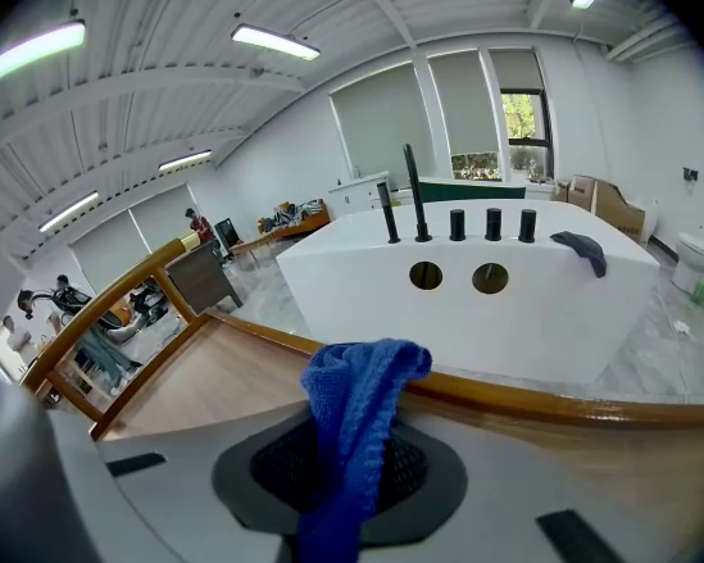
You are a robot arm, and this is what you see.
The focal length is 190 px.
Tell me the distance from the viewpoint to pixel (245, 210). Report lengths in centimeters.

502.3 cm.

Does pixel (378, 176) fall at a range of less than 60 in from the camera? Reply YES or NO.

NO.

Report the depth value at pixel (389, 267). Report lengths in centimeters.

67.8 cm.

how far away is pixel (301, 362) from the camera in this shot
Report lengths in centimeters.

14.8 cm.

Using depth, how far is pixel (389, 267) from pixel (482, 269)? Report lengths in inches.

11.9 in.

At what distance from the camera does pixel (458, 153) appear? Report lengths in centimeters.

269.4 cm.

